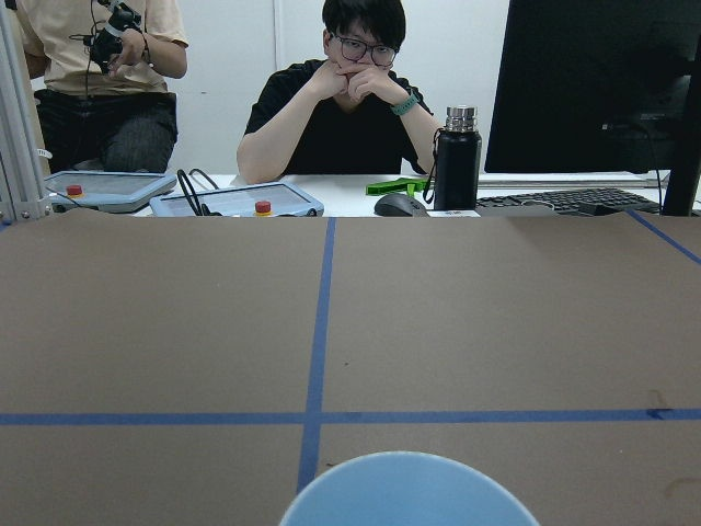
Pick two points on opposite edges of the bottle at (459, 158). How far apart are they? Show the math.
True span ≈ 6.6 cm
Opposite edges: (437, 157), (479, 160)
Apparent span = √((479 − 437)² + (160 − 157)²) = 42 px
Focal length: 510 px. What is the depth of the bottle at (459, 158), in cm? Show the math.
Distance = focal length × true span / apparent span = 510 × 6.6 / 42 = 80.1 cm
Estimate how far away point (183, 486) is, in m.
0.262
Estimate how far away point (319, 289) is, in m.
0.475
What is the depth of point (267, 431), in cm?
30.0
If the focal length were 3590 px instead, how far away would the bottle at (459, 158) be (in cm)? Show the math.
Distance = focal length × true span / apparent span = 3590 × 6.6 / 42 = 564.1 cm
